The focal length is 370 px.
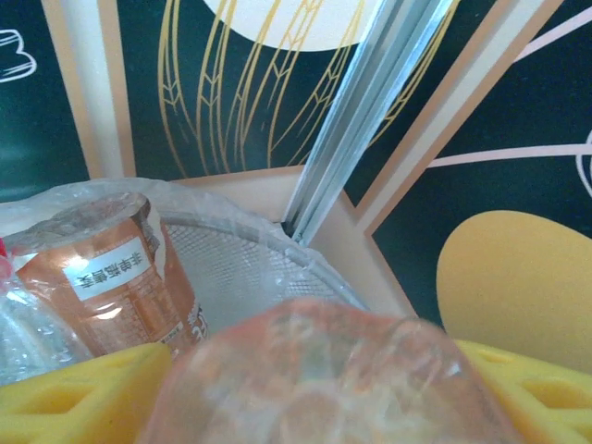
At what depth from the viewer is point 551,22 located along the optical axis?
24.0 centimetres

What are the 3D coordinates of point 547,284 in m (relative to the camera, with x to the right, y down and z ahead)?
(0.192, 0.045, 0.276)

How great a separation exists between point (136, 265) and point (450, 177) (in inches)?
11.36

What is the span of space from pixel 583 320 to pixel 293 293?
216 millimetres

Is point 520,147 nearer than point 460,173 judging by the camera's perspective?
Yes

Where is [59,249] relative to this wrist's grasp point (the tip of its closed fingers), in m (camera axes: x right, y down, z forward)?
(-0.086, -0.026, 0.036)

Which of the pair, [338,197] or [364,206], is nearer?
[364,206]

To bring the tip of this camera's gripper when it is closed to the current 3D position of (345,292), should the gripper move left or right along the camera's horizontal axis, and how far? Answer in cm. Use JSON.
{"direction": "right", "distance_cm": 2.5}

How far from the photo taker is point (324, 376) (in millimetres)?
62

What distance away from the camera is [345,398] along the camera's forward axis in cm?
5.8

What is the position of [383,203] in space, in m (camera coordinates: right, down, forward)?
(0.101, -0.026, 0.423)

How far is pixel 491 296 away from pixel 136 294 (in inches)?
11.74

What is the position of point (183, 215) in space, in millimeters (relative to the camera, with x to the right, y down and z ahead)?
(-58, -6, 190)

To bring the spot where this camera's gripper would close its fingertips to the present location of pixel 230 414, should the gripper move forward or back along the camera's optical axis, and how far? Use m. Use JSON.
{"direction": "back", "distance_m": 0.034}

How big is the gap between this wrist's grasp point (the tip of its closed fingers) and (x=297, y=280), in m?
0.108

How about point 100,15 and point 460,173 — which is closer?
point 100,15

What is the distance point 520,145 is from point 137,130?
12.67 inches

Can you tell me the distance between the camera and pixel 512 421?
63mm

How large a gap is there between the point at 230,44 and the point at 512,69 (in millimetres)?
218

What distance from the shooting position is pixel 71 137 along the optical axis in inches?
12.32

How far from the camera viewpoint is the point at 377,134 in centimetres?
40.6

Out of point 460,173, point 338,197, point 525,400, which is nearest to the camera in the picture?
point 525,400

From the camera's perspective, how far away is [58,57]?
255mm

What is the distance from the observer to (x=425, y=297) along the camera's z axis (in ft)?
1.287

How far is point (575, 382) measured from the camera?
0.222ft

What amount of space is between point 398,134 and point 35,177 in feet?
1.156

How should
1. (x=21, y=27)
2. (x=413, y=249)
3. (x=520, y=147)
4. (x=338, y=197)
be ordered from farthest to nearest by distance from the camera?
(x=338, y=197) > (x=413, y=249) > (x=520, y=147) > (x=21, y=27)
